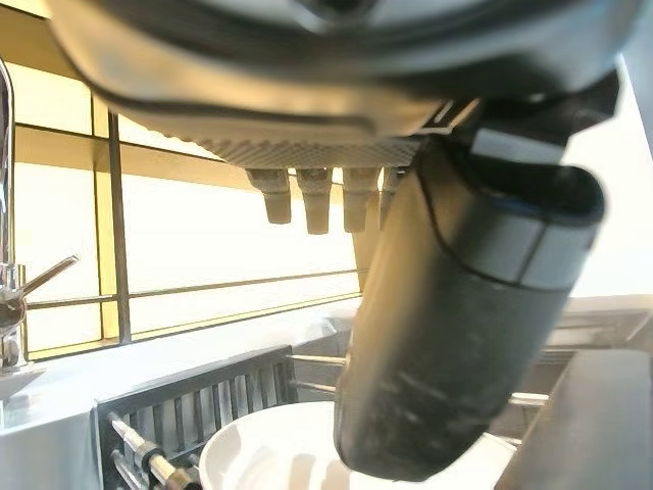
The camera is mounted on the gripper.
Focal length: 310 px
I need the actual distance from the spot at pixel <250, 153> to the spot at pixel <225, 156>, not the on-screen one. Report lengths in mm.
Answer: It comes to 7 mm.
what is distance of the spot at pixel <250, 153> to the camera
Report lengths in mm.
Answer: Its depth is about 71 mm.
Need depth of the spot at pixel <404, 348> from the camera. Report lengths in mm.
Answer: Estimated at 64 mm.
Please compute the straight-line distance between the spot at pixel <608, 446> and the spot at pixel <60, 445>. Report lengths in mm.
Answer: About 386 mm.
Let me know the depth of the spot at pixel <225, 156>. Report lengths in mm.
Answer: 74 mm from the camera.
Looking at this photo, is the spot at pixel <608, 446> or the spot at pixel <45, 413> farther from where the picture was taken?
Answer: The spot at pixel <45, 413>, by depth.
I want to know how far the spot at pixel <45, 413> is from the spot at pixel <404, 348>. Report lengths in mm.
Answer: approx 359 mm
